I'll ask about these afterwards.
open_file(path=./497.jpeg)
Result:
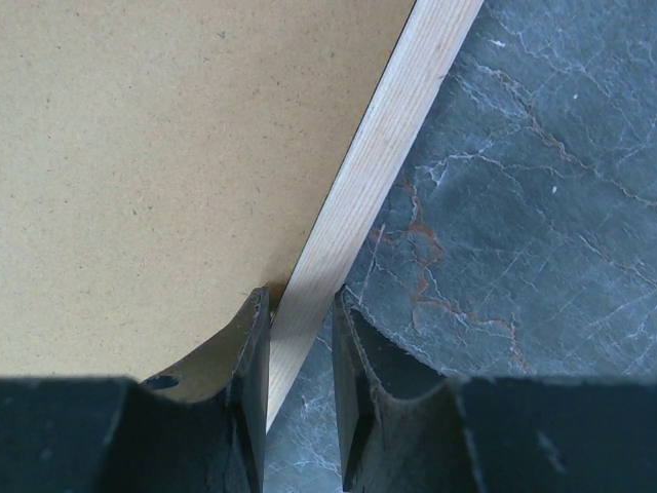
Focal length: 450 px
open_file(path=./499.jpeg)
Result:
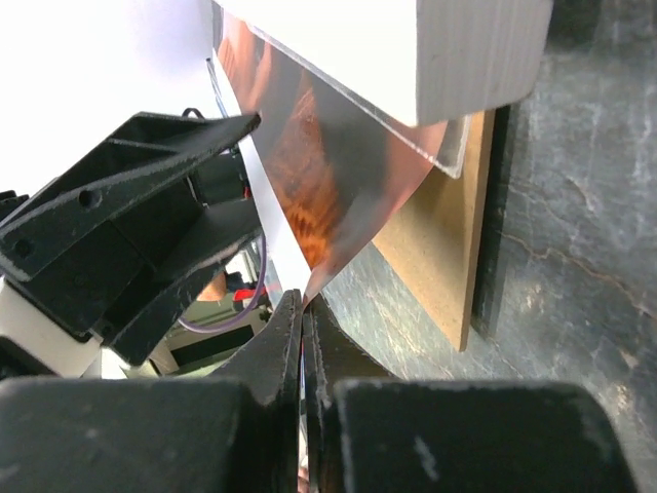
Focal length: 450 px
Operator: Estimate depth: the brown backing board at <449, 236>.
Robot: ~0.11 m
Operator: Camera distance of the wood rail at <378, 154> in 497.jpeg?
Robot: ~0.13 m
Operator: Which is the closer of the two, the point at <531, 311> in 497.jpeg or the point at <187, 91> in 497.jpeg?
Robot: the point at <187, 91> in 497.jpeg
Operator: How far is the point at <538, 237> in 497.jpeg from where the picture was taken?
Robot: ~0.16 m
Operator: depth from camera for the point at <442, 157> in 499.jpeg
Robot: ~0.10 m
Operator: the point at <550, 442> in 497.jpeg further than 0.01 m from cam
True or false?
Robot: true
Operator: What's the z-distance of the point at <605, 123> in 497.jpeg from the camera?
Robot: ~0.14 m
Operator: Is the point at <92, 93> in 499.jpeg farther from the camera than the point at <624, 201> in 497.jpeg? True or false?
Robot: true
